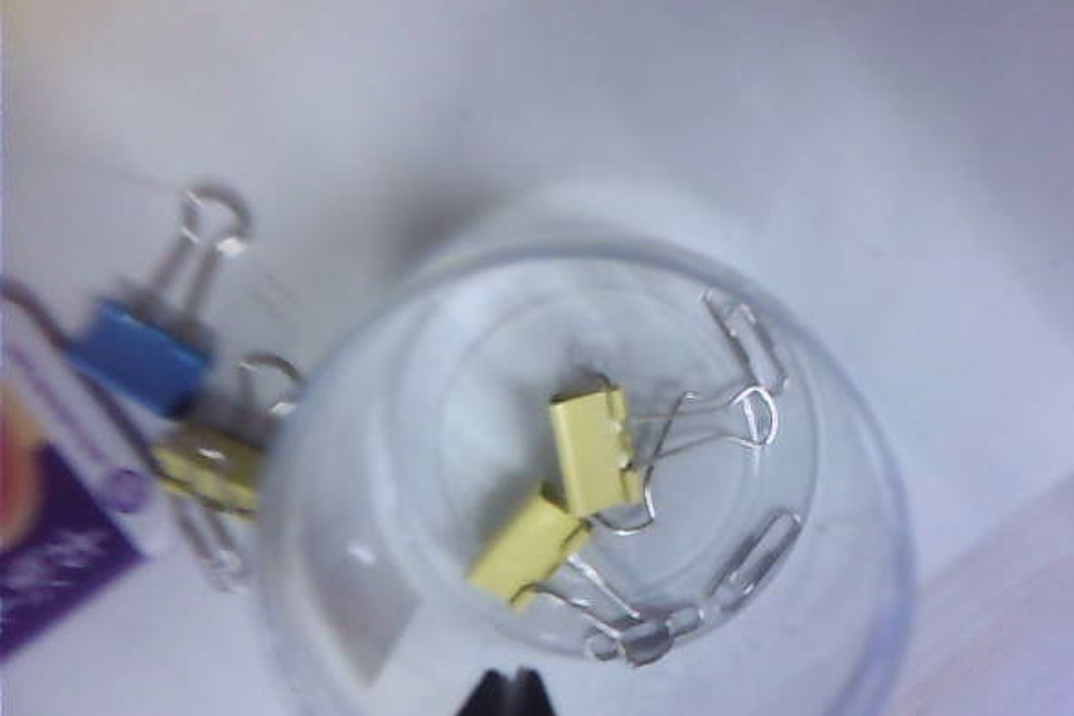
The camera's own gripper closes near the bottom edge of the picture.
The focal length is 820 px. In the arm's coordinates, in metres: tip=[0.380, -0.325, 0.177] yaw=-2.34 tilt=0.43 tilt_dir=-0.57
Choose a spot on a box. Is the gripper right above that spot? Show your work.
Box: at (600, 526)
Going straight down, the gripper lands at: (586, 508)
Error right in the picture ≈ 0.003 m
Error up in the picture ≈ -0.007 m
Picture right, in the arm's axes = (cos(yaw), sin(yaw)) = (cos(-2.34), sin(-2.34)) = (-0.696, -0.718)
Picture up, in the arm's axes = (-sin(yaw), cos(yaw)) = (0.718, -0.696)
Move = error right × picture right + error up × picture up = 0.003 × (-0.696, -0.718) + (-0.007) × (0.718, -0.696) = (-0.007, 0.003) m
Target = tip + move = (0.380, -0.325) + (-0.007, 0.003) = (0.373, -0.322) m
Length of the move = √((-0.007)² + 0.003²) = 0.008 m
Lined up (within 0.02 m)? 0.008 < 0.02, so yes
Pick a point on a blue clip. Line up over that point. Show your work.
Blue clip: at (151, 346)
Going straight down, the gripper lands at: (586, 508)
Error right in the picture ≈ -0.096 m
Error up in the picture ≈ 0.031 m
Picture right, in the arm's axes = (cos(yaw), sin(yaw)) = (cos(-2.34), sin(-2.34)) = (-0.696, -0.718)
Picture up, in the arm's axes = (-sin(yaw), cos(yaw)) = (0.718, -0.696)
Move = error right × picture right + error up × picture up = -0.096 × (-0.696, -0.718) + 0.031 × (0.718, -0.696) = (0.089, 0.047) m
Target = tip + move = (0.380, -0.325) + (0.089, 0.047) = (0.469, -0.278) m
Length of the move = √(0.089² + 0.047²) = 0.101 m
Lined up to begin with (within 0.02 m)? 0.101 ≥ 0.02, so no
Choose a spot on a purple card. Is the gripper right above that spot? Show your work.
Purple card: at (53, 526)
Going straight down, the gripper lands at: (586, 508)
Error right in the picture ≈ -0.123 m
Error up in the picture ≈ -0.011 m
Picture right, in the arm's axes = (cos(yaw), sin(yaw)) = (cos(-2.34), sin(-2.34)) = (-0.696, -0.718)
Picture up, in the arm's axes = (-sin(yaw), cos(yaw)) = (0.718, -0.696)
Move = error right × picture right + error up × picture up = -0.123 × (-0.696, -0.718) + (-0.011) × (0.718, -0.696) = (0.078, 0.096) m
Target = tip + move = (0.380, -0.325) + (0.078, 0.096) = (0.458, -0.229) m
Length of the move = √(0.078² + 0.096²) = 0.124 m
Lined up (within 0.02 m)? 0.124 ≥ 0.02, so no
